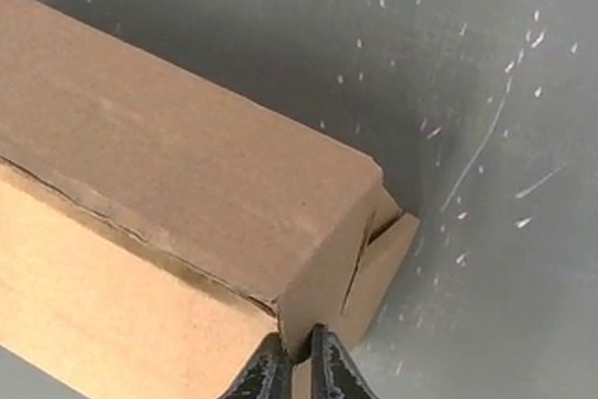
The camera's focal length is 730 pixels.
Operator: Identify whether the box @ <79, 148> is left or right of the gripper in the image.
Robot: left
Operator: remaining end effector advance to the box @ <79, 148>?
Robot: 3 centimeters
